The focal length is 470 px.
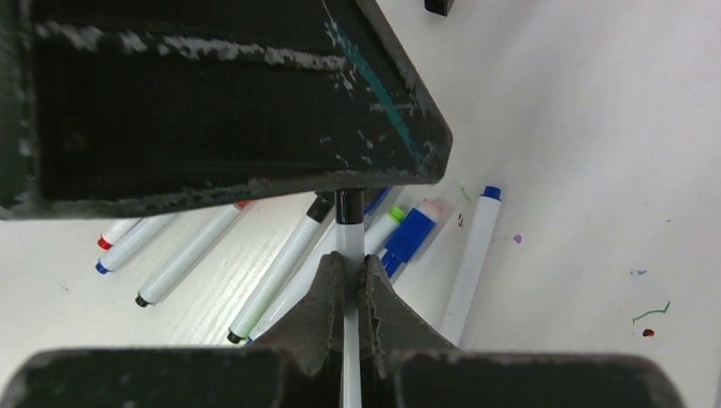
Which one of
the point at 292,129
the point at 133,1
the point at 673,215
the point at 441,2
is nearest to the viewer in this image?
the point at 133,1

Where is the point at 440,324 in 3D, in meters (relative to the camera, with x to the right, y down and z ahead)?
(0.036, 0.055, 0.210)

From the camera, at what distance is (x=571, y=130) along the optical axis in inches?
8.33

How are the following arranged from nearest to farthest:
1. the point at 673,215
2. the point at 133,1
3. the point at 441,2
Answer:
the point at 133,1 < the point at 673,215 < the point at 441,2

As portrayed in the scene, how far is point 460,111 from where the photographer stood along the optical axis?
0.729 feet

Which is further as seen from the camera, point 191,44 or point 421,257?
point 421,257

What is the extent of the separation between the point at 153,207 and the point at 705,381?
22.2 centimetres

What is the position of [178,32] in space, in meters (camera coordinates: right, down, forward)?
(-0.026, -0.024, 0.066)

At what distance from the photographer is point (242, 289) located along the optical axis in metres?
0.23

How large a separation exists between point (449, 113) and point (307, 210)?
0.08m

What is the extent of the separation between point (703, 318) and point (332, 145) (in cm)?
18.9

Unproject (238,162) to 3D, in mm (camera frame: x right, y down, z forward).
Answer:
(-20, -7, 78)

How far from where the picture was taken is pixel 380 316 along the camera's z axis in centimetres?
9.3

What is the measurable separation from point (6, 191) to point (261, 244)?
0.583 feet

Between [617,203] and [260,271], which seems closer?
[617,203]

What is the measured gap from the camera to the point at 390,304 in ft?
0.33

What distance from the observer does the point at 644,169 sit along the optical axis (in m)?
0.20

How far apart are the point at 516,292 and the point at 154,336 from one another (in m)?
0.18

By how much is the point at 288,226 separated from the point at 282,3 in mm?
162

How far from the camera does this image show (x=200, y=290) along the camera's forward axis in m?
0.23

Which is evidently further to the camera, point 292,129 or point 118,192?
point 292,129

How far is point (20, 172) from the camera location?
55mm

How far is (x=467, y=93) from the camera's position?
22.3 cm
